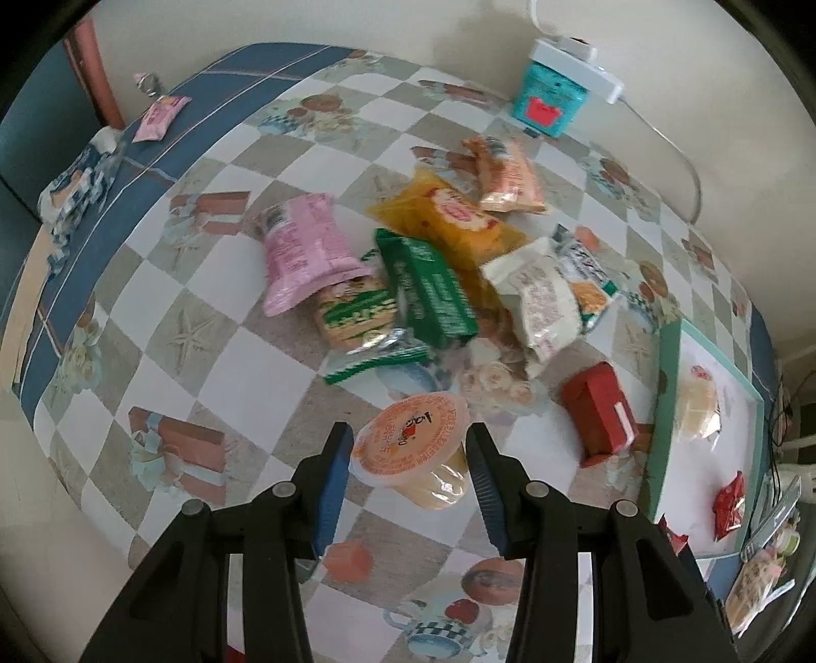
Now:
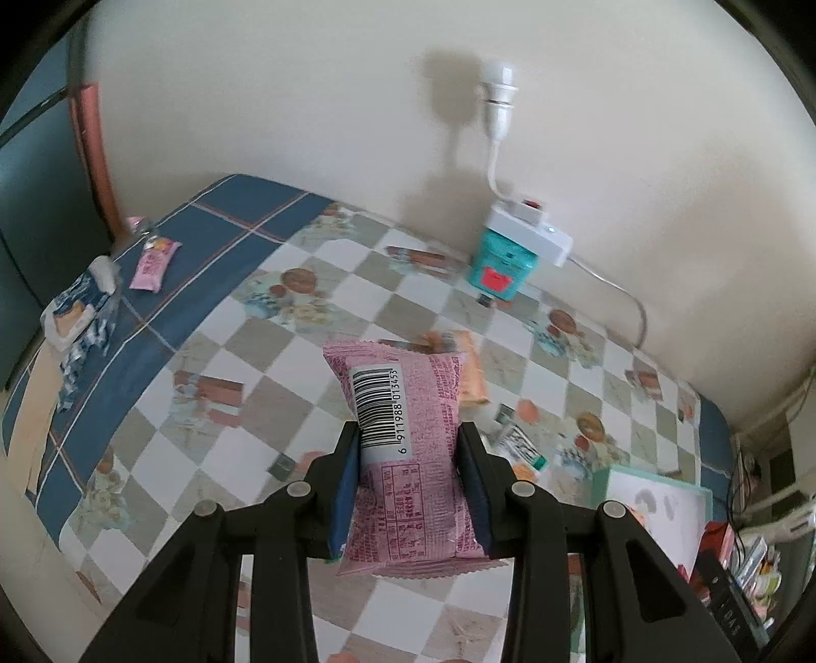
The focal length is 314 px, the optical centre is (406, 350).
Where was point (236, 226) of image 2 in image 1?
[252, 76]
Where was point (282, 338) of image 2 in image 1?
[299, 147]
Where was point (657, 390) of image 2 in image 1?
[712, 271]
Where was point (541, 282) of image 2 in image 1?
[590, 129]
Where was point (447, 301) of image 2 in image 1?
[490, 125]
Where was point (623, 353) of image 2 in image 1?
[678, 221]
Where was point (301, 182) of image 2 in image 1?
[322, 39]
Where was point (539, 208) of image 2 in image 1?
[588, 44]
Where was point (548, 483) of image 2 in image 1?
[616, 325]
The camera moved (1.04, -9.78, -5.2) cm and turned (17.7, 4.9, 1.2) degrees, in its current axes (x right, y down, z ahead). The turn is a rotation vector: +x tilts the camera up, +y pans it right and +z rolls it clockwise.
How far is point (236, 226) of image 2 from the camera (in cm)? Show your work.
In image 1: (252, 76)
Lens distortion: too large to triangulate
Depth ≈ 42.1 cm
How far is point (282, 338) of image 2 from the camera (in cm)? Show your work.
In image 1: (299, 147)
Lens distortion: too large to triangulate
Depth ≈ 33.2 cm
